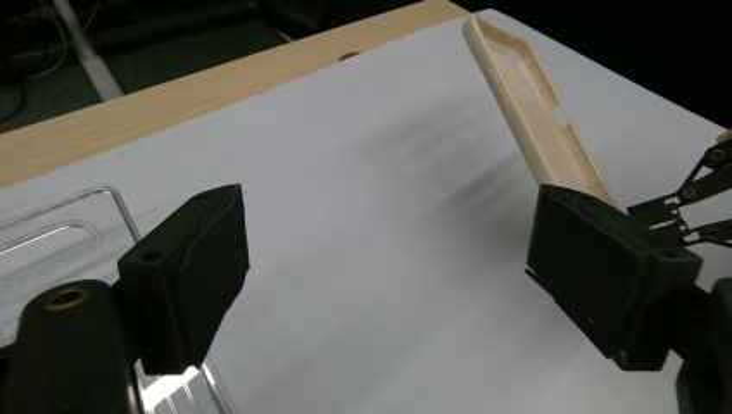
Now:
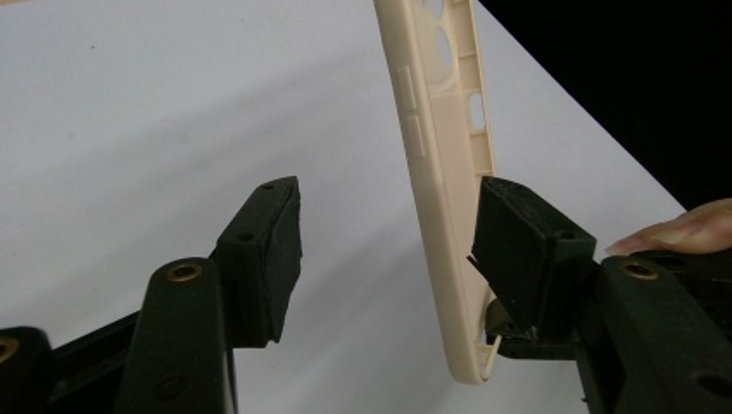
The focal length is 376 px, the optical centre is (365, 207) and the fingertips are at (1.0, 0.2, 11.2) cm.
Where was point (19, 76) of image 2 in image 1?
[213, 157]
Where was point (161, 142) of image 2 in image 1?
[305, 192]
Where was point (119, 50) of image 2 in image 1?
[274, 131]
